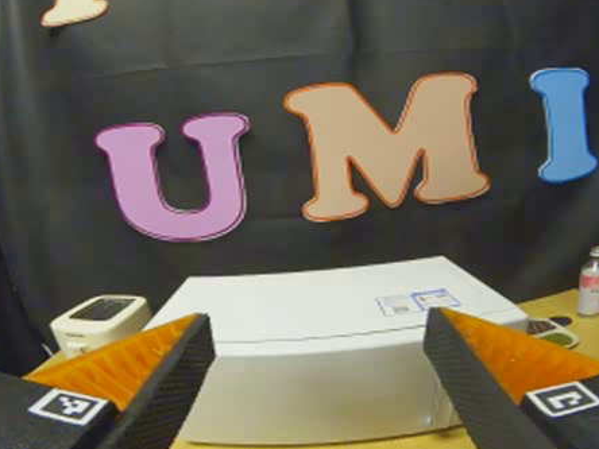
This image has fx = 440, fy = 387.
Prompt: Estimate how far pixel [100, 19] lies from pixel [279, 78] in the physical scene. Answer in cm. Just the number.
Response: 38.5

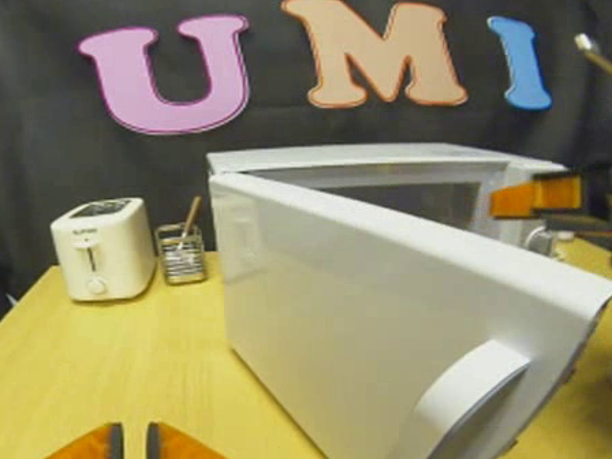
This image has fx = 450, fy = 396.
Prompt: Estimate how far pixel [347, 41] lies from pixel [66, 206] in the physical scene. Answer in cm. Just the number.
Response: 66.8

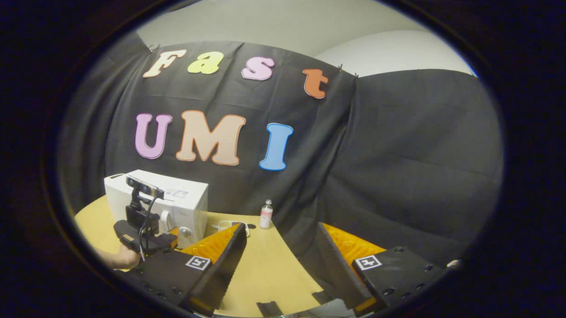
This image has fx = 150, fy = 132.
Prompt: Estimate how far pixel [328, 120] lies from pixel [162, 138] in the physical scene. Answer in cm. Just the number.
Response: 103.7

